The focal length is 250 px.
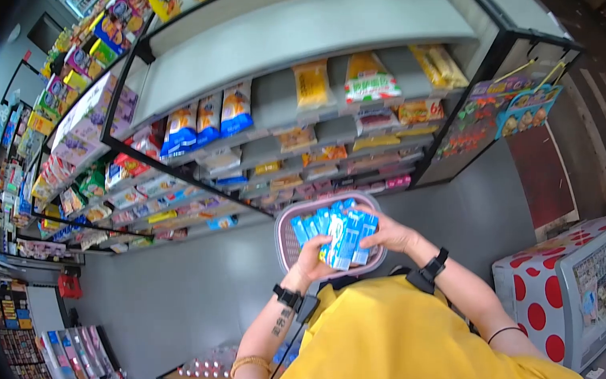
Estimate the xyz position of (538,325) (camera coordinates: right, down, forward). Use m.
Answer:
(1.225, 0.744, 0.684)

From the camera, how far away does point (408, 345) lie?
24.1 cm

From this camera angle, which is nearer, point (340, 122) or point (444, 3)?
point (444, 3)

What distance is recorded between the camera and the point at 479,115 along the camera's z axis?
562 mm

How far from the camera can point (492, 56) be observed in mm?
363

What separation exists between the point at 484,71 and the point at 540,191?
234.1cm

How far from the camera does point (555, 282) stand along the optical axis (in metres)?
0.617

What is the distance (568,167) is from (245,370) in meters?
3.539

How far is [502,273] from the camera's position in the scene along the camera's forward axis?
1.103 meters

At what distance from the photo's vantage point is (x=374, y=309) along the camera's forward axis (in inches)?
13.54

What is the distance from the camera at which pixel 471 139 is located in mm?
749

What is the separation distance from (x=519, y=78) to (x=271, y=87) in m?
0.682

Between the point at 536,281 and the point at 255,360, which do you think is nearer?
the point at 255,360

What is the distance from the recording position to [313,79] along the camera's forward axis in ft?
1.921

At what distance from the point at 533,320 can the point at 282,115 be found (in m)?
1.605

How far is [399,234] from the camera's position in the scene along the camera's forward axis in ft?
1.598

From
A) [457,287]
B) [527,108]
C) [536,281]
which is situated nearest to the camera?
[457,287]

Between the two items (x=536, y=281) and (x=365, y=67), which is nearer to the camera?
(x=365, y=67)

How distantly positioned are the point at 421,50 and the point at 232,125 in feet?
1.853

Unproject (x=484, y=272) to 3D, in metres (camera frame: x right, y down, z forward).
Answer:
(1.423, 0.668, 1.476)

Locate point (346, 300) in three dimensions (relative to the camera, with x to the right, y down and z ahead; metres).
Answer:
(0.079, 0.215, 0.439)

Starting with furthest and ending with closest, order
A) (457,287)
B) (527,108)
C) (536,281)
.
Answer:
(536,281) > (527,108) > (457,287)

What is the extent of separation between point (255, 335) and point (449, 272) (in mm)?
436
